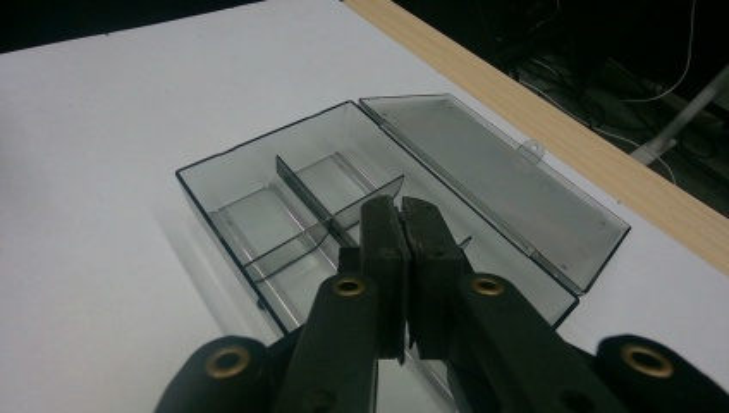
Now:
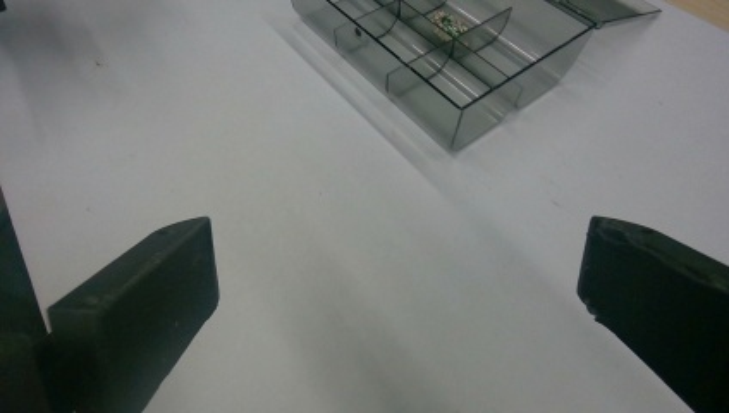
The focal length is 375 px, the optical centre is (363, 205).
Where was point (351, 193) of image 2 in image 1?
out of view
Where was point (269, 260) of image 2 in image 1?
out of view
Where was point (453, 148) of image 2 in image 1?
out of view
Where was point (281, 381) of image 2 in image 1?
out of view
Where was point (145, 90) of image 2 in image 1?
out of view
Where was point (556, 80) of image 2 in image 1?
hidden
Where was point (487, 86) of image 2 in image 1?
hidden
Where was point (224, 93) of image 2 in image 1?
[61, 355]
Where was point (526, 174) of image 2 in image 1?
out of view
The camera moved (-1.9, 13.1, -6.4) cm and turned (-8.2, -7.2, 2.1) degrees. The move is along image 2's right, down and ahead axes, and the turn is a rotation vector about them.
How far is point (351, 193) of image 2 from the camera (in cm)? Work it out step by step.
Match in image 1: out of view, so can't triangulate
Depth ≈ 22.6 cm
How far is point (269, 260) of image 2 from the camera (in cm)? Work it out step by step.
Match in image 1: out of view, so can't triangulate
Depth ≈ 20.5 cm
